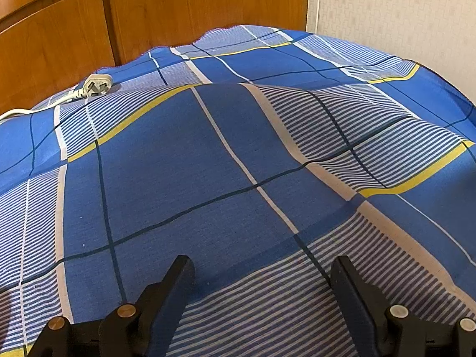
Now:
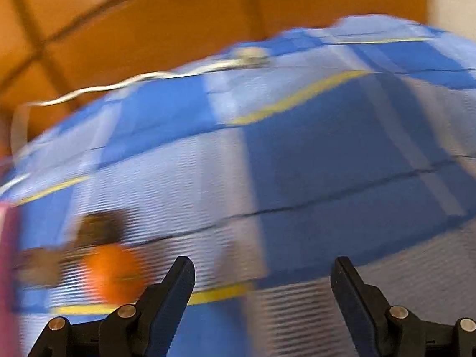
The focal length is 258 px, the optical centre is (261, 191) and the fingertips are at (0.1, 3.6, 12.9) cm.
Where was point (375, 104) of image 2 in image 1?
[205, 119]
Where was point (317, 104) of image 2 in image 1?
[142, 128]
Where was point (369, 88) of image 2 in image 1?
[197, 102]
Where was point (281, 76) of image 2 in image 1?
[118, 101]
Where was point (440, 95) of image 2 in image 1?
[288, 98]
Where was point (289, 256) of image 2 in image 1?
[109, 300]
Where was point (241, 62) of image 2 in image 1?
[87, 91]
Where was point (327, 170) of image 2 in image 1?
[149, 199]
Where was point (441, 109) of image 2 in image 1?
[288, 113]
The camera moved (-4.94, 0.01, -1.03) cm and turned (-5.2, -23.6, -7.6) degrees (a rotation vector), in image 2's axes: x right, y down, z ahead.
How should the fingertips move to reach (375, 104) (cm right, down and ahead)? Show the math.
Match in image 1: (205, 119)
Lens distortion: too large to triangulate
Depth by eye ≈ 19.4 cm
Right of the camera ≈ 9.6 cm
Down from the camera ≈ -7.3 cm
Offset = (right, down, depth) - fingertips = (9.6, -7.3, 19.4) - (0.1, 3.6, 12.9) = (9.5, -10.9, 6.5) cm
Is that point where the fingertips would close? no
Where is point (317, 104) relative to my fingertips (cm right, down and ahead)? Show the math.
Match in image 1: (142, 128)
Lens distortion: too large to triangulate
Depth by eye ≈ 21.3 cm
Right of the camera ≈ 4.9 cm
Down from the camera ≈ -7.6 cm
Offset = (right, down, depth) - fingertips = (4.9, -7.6, 21.3) - (0.1, 3.6, 12.9) = (4.8, -11.2, 8.4) cm
Is that point where the fingertips would close? no
